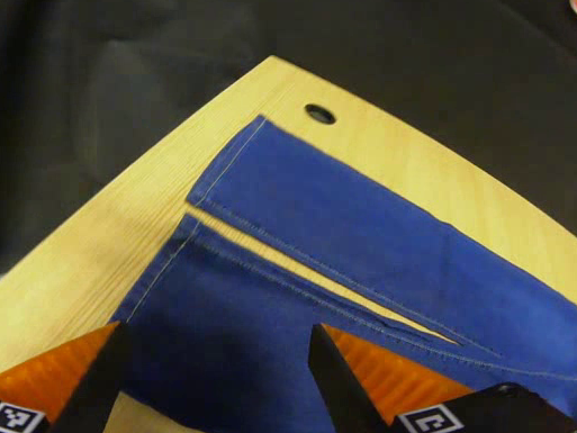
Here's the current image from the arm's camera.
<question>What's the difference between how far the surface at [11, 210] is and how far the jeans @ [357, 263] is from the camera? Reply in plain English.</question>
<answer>The distance from the camera to the surface at [11, 210] minus the distance to the jeans @ [357, 263] comes out to 0.399 metres.</answer>
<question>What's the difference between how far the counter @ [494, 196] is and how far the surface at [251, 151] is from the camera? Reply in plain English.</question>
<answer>The distance from the camera to the counter @ [494, 196] minus the distance to the surface at [251, 151] comes out to 0.236 metres.</answer>
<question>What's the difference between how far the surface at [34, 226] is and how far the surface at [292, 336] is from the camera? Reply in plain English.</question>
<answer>The distance from the camera to the surface at [34, 226] minus the distance to the surface at [292, 336] comes out to 0.588 metres.</answer>
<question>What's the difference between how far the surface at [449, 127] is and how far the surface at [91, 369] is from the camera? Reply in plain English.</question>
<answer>The distance from the camera to the surface at [449, 127] minus the distance to the surface at [91, 369] comes out to 0.574 metres.</answer>
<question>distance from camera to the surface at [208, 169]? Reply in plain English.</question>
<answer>In camera coordinates, the surface at [208, 169] has a depth of 0.361 metres.</answer>
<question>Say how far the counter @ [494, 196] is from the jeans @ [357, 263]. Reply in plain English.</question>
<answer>The segment joining the counter @ [494, 196] and the jeans @ [357, 263] has a length of 0.455 metres.</answer>
